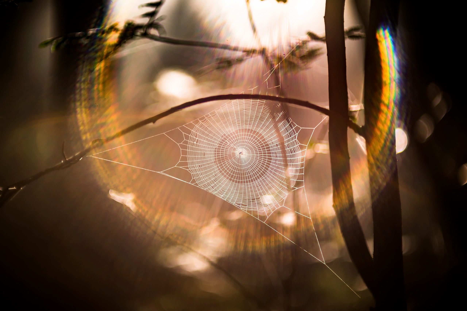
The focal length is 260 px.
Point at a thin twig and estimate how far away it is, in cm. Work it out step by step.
Position in the image: (198, 43)
Edges: (138, 36), (260, 51)
Size in the image = sqrt((260 - 138)^2 + (51 - 36)^2) = 123 px
Actual size ≈ 21.0 cm
Distance from the camera = focal length * actual size / size in the image = 260 * 21.0 / 123 = 44.4 cm
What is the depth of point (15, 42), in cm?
42.9
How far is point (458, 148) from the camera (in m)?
0.404
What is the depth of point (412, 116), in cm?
43.0
